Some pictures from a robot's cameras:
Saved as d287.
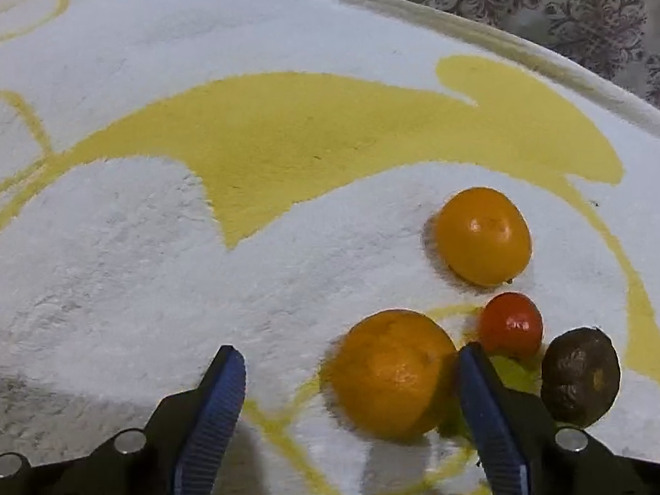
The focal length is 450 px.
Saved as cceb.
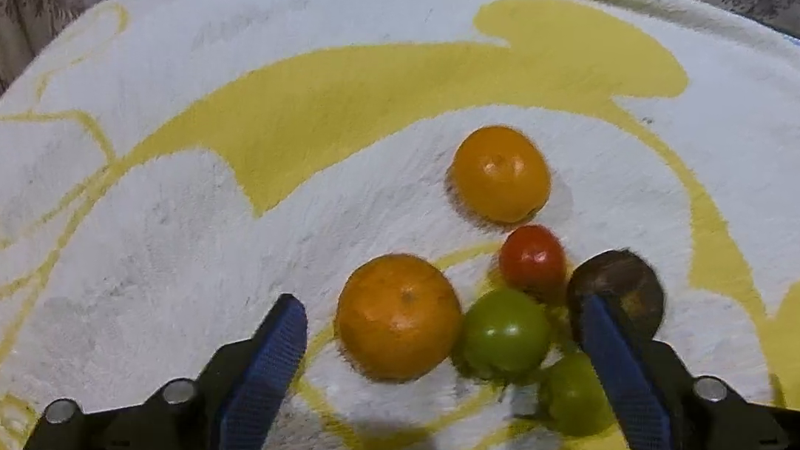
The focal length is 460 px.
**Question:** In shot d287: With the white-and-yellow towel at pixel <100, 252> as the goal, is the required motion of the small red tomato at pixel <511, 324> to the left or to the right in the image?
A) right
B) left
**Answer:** B) left

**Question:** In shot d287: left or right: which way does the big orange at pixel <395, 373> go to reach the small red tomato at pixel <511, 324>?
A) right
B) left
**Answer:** A) right

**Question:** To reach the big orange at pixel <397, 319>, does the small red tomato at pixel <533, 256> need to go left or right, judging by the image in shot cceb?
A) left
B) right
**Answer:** A) left

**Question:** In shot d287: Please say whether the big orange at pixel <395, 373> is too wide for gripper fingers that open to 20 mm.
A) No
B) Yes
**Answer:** B) Yes

